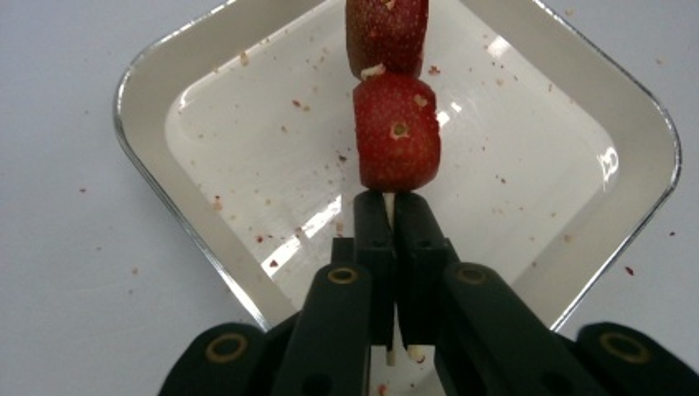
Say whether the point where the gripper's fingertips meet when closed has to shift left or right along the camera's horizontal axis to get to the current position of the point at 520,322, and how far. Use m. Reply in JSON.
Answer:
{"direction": "right", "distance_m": 0.017}

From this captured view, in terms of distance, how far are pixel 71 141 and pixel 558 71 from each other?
18.6 cm

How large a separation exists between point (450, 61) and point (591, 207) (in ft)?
0.25

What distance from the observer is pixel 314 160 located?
0.418 ft

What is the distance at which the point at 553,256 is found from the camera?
124 millimetres

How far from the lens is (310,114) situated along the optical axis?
133 mm

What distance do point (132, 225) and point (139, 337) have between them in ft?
0.12

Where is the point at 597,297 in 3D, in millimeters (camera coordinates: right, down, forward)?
(86, 35, 123)

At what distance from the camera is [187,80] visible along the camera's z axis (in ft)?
0.43

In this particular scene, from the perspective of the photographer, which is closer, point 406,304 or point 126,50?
point 406,304

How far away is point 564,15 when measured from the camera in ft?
0.53

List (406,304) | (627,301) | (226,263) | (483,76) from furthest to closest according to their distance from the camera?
(483,76) > (627,301) > (226,263) > (406,304)

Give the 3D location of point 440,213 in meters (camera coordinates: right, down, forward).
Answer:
(0.032, 0.005, 0.125)

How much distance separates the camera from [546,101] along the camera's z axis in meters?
0.14

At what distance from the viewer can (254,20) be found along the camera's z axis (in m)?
0.14

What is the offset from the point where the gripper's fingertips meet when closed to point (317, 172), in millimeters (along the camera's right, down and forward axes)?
(-21, -16, 13)

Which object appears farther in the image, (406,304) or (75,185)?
(75,185)

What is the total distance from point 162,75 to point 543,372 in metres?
0.14

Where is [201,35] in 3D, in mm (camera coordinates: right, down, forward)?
(-52, -58, 126)

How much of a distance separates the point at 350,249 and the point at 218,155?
6.7 cm

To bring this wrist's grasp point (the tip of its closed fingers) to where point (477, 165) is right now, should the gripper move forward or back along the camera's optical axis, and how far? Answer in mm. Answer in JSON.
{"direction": "forward", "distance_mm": 18}

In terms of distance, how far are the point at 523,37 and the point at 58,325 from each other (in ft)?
0.64

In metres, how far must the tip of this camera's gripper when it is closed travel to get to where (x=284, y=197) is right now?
0.03

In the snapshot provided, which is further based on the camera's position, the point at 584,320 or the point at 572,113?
the point at 572,113

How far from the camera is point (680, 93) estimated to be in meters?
0.15

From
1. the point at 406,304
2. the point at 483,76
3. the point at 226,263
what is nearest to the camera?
the point at 406,304

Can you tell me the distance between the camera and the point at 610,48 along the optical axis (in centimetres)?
15.8
